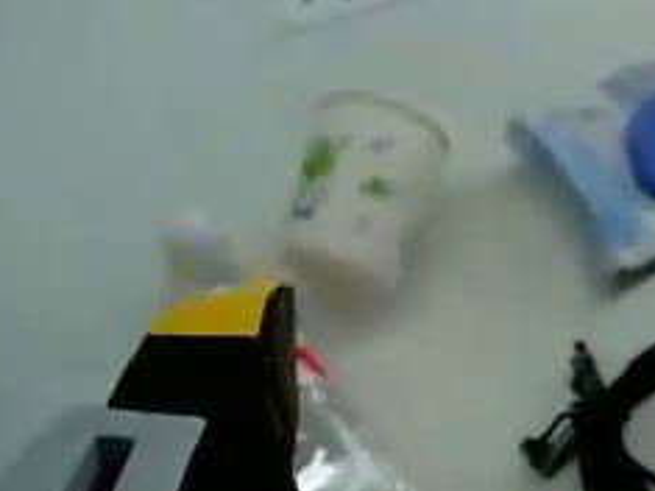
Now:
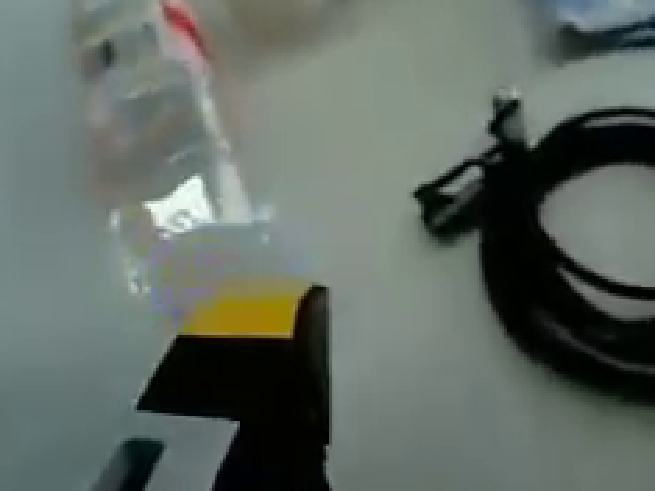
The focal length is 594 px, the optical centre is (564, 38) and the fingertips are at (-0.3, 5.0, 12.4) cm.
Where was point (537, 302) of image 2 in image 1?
out of view
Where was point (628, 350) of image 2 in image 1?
out of view
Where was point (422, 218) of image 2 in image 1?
[530, 464]
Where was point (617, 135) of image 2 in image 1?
out of view
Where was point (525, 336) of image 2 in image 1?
out of view
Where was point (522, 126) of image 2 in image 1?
[598, 374]
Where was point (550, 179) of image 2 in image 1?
[627, 406]
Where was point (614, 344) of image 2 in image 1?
out of view
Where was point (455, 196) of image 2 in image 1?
[555, 443]
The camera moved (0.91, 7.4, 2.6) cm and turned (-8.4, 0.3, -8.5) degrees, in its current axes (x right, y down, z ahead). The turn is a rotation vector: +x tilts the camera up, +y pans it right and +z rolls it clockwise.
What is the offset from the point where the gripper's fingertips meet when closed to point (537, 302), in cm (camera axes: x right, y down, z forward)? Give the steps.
Same point in image 1: out of view, so can't triangulate
Depth by eye ≈ 16.9 cm
Right of the camera ≈ -0.8 cm
Down from the camera ≈ 8.1 cm
Offset = (right, down, depth) - fingertips = (-0.8, 8.1, 16.9) - (-0.3, 5.0, 12.4) = (-0.5, 3.1, 4.5) cm
Between the fingers? no
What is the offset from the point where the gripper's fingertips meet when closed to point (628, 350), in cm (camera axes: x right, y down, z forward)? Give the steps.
Same point in image 1: out of view, so can't triangulate
Depth by eye ≈ 16.1 cm
Right of the camera ≈ 1.9 cm
Down from the camera ≈ 9.4 cm
Offset = (right, down, depth) - fingertips = (1.9, 9.4, 16.1) - (-0.3, 5.0, 12.4) = (2.2, 4.4, 3.7) cm
Between the fingers? no
